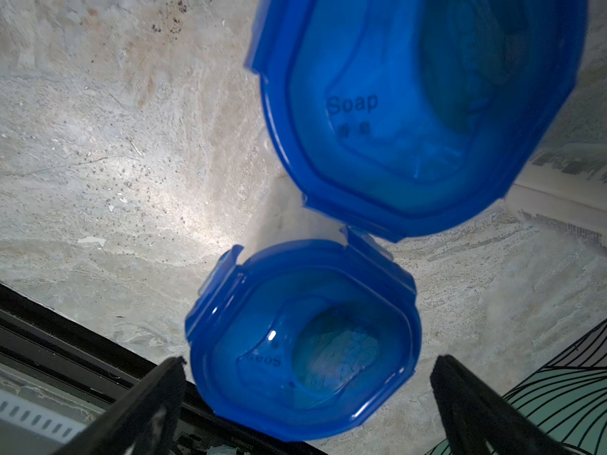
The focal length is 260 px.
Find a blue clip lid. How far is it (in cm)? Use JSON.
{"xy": [414, 95], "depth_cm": 7.3}
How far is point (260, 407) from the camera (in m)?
0.10
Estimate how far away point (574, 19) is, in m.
0.07
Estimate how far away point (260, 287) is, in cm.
8.6
